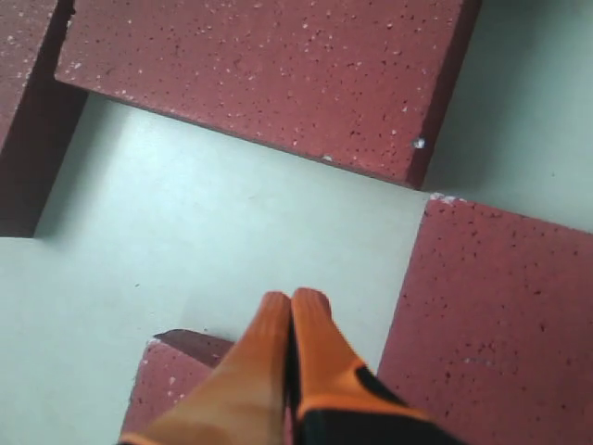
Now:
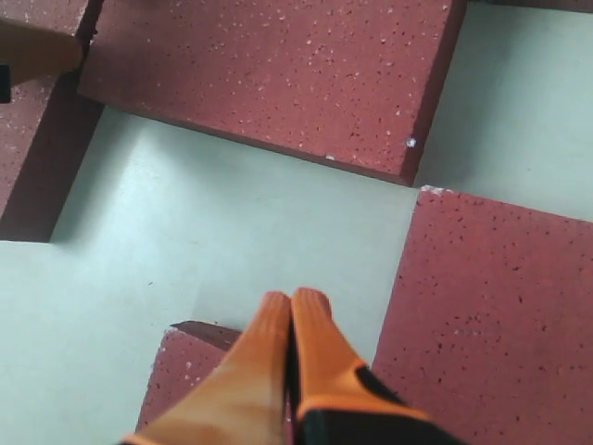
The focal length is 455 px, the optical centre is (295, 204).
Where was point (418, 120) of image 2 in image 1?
[427, 118]
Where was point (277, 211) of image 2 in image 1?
[272, 212]
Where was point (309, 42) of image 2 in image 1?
[305, 26]
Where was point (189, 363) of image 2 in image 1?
[173, 379]
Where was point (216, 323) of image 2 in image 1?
[205, 331]
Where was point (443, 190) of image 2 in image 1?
[455, 199]
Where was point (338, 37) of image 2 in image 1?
[339, 20]
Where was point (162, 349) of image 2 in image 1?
[144, 361]
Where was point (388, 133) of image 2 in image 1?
[393, 132]
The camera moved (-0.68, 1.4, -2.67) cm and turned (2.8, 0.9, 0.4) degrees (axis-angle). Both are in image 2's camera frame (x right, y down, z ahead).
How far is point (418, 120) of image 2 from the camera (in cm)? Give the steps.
In image 1: (427, 118)
Lens distortion: small
With the camera's turn undone = (427, 118) rotated by (-2.8, -0.9, -0.4) degrees = (418, 140)
Parallax in y = 140 - 120 = 20 px
Pixels from centre = 140 - 204 = -64 px
Depth = (focal length × move down - pixels from centre × move ahead) / parallax = (455 × 1.4 - (-64) × (-2.67)) / 20 = (637 - 170.88) / 20 = 466.12 / 20 = 23.3 cm
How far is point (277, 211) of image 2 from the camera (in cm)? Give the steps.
In image 1: (272, 212)
Lens distortion: small
With the camera's turn undone = (272, 212) rotated by (-2.8, -0.9, -0.4) degrees = (265, 234)
Parallax in y = 234 - 211 = 23 px
Pixels from centre = 234 - 204 = 30 px
Depth = (focal length × move down - pixels from centre × move ahead) / parallax = (455 × 1.4 - 30 × (-2.67)) / 23 = (637 - (-80.1)) / 23 = 717.1 / 23 = 31.2 cm
